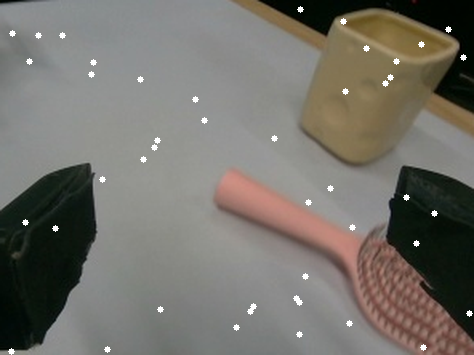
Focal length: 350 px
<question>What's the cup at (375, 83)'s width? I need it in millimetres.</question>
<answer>96</answer>
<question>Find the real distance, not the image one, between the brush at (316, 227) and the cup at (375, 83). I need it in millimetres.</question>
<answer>123</answer>
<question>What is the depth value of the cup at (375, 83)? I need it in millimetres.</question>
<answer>269</answer>
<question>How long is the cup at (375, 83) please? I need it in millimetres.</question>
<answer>135</answer>
